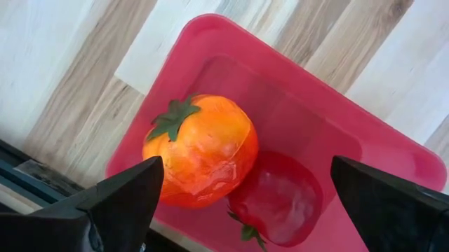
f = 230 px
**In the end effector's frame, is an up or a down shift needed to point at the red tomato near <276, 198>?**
down

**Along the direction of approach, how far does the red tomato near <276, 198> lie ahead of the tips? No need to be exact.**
3 cm

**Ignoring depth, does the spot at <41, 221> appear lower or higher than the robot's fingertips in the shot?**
lower

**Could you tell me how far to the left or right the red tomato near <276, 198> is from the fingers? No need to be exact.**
2 cm right

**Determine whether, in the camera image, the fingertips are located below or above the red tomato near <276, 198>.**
above

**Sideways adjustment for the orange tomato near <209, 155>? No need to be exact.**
2 cm left

